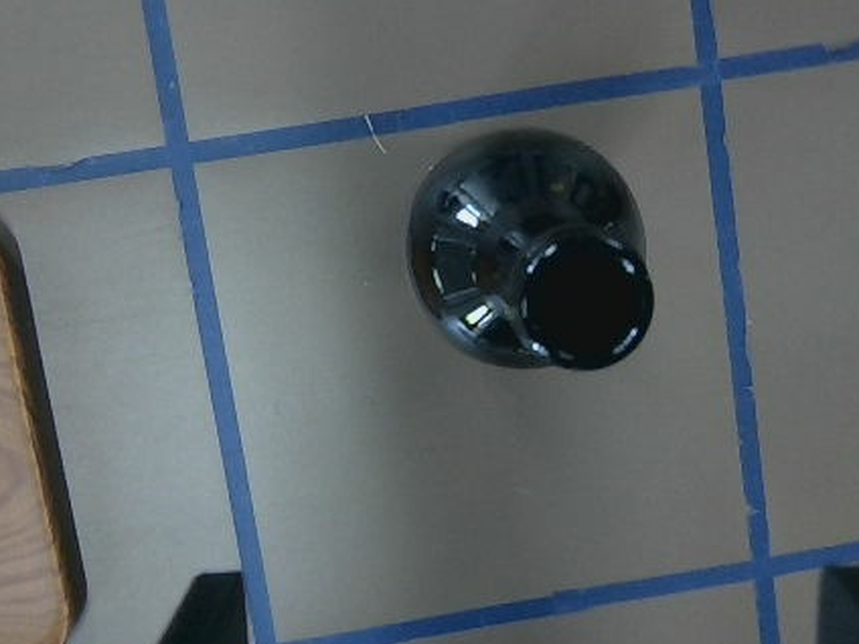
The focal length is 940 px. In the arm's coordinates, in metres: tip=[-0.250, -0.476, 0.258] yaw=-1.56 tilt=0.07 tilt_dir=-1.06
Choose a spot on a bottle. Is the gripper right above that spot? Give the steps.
Bottle: at (558, 294)
Going straight down, the gripper lands at: (447, 333)
Error right in the image ~ 0.012 m
Error up in the image ~ 0.048 m
Image right, in the arm's axes = (cos(yaw), sin(yaw)) = (cos(-1.56), sin(-1.56)) = (0.011, -1.000)
Image up, in the arm's axes = (-sin(yaw), cos(yaw)) = (1.000, 0.011)
Move = error right * image right + error up * image up = 0.012 * (0.011, -1.000) + 0.048 * (1.000, 0.011) = (0.048, -0.011) m
Goal = tip + move = (-0.250, -0.476) + (0.048, -0.011) = (-0.202, -0.487) m
Distance to move = sqrt(0.048**2 + (-0.011)**2) = 0.049 m
Lined up (within 0.02 m)? 0.049 >= 0.02, so no
